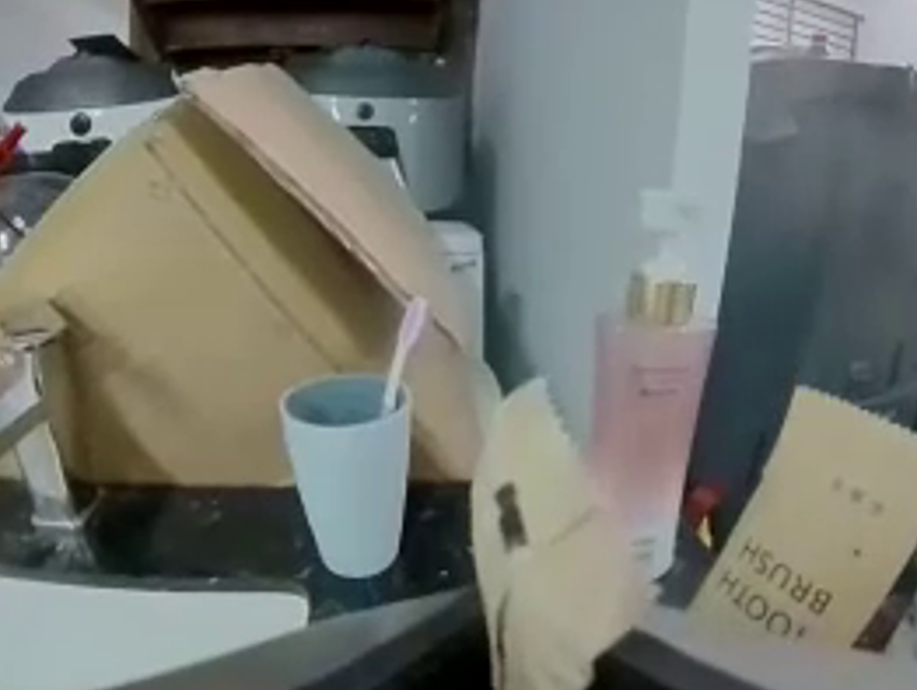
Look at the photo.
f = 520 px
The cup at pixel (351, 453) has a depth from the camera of thirty centimetres.
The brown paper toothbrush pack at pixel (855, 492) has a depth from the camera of twelve centimetres.
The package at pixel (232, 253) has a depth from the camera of thirty-two centimetres.
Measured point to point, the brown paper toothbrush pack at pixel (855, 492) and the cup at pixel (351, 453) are twenty-six centimetres apart.
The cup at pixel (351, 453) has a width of seven centimetres.
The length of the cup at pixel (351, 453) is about fourteen centimetres.
